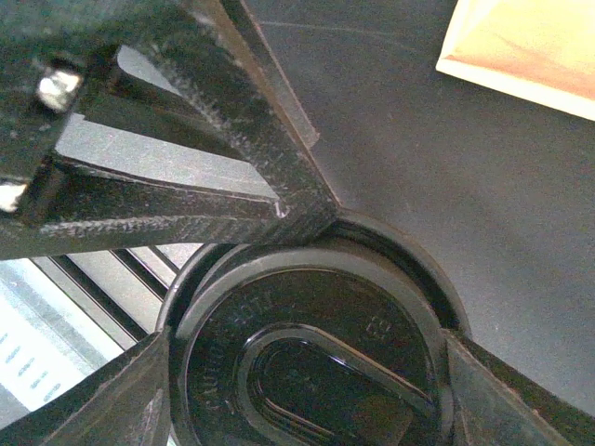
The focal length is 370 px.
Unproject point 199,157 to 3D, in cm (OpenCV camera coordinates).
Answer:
(-5.4, -3.8, 20.8)

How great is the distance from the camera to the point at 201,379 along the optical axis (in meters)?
0.09

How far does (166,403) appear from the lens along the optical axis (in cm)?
8.7

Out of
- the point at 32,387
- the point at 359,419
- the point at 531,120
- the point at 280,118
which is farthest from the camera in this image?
the point at 32,387

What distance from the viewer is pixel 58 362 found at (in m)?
0.22

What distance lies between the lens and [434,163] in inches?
7.81

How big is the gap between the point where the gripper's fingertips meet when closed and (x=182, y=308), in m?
0.04

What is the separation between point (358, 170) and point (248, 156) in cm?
14.1

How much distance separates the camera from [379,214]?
0.664 feet

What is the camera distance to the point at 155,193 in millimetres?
77

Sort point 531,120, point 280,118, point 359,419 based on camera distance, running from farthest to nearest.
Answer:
point 531,120 > point 359,419 > point 280,118

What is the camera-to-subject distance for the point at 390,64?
197 millimetres

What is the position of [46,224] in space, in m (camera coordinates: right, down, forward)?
(-0.044, 0.000, 0.064)

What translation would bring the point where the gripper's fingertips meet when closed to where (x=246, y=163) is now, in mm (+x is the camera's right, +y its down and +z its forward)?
(-29, -67, 110)

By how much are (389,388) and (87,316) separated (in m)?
0.20

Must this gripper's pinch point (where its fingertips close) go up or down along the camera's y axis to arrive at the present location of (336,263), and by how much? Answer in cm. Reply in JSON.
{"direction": "up", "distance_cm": 2.4}

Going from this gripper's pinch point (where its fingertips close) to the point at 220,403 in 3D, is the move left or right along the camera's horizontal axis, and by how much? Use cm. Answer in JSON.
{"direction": "left", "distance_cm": 2.1}

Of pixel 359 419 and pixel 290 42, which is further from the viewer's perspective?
pixel 290 42

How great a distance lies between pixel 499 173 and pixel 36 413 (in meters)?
0.21

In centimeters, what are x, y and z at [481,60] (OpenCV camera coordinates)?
(8.8, -7.7, 16.9)

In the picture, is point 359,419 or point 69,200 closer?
point 69,200

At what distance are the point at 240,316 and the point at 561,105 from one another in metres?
0.20

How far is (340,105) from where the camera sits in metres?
0.20

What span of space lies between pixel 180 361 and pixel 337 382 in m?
0.04

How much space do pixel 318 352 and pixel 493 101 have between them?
0.18 metres

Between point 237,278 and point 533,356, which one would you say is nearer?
point 237,278

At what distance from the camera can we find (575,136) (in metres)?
0.19
